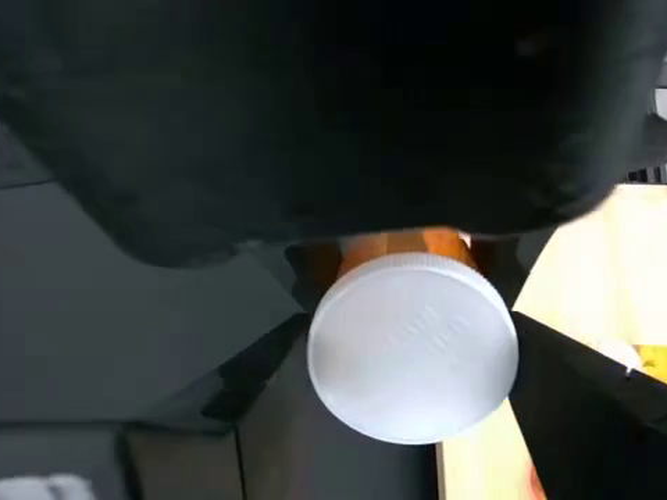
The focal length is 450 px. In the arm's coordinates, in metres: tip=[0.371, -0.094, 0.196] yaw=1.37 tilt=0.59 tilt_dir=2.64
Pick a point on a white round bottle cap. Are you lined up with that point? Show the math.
White round bottle cap: pixel (412, 354)
Going straight down, the gripper lands at: (404, 328)
Offset right in the picture ~ -0.003 m
Offset up in the picture ~ -0.006 m
Picture right, in the arm's axes = (cos(yaw), sin(yaw)) = (cos(1.37), sin(1.37)) = (0.199, 0.980)
Picture up, in the arm's axes = (-sin(yaw), cos(yaw)) = (-0.980, 0.199)
Move = offset right * picture right + offset up * picture up = -0.003 * (0.199, 0.980) + (-0.006) * (-0.980, 0.199) = (0.005, -0.004) m
Target = tip + move = (0.371, -0.094) + (0.005, -0.004) = (0.376, -0.098) m
Distance to move = sqrt(0.005**2 + (-0.004)**2) = 0.006 m
Lined up (within 0.02 m)? 0.006 < 0.02, so yes
